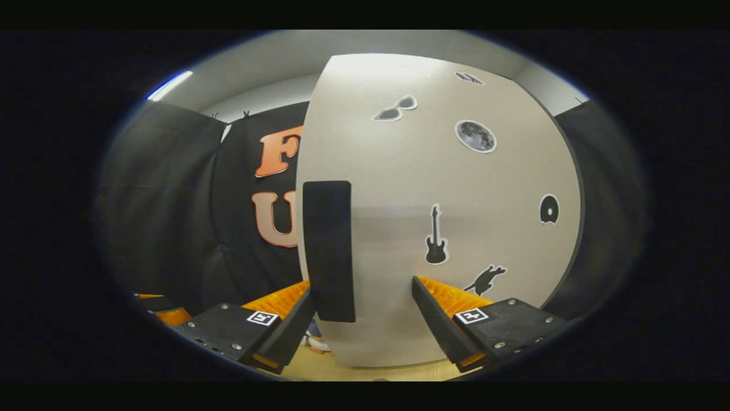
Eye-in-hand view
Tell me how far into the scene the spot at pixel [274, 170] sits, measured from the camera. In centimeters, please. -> 76.6 centimeters.
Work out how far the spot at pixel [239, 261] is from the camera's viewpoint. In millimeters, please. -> 775 millimeters.
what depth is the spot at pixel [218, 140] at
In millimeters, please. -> 730 millimeters.
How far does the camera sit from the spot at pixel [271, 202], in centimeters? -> 75.9 centimeters.
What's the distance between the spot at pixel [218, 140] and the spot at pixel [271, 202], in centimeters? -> 58.3 centimeters.
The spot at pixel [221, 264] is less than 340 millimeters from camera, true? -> Nope.
